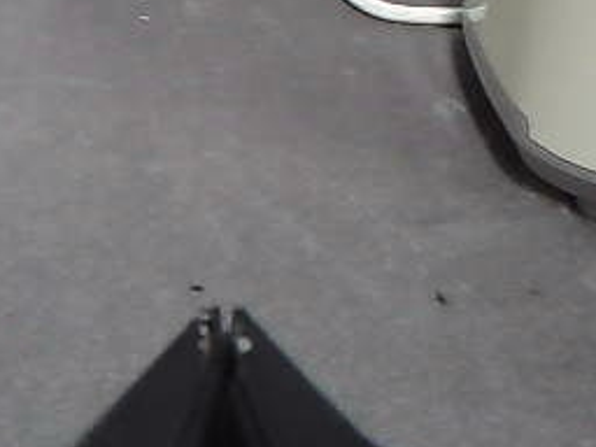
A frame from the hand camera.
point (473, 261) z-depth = 33.3cm.
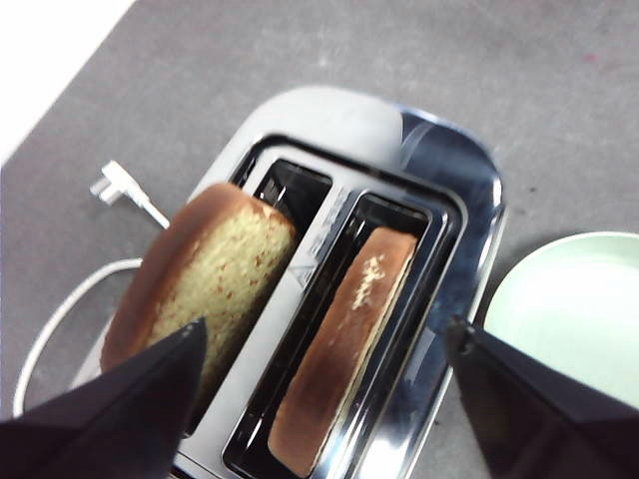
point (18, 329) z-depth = 44.2cm.
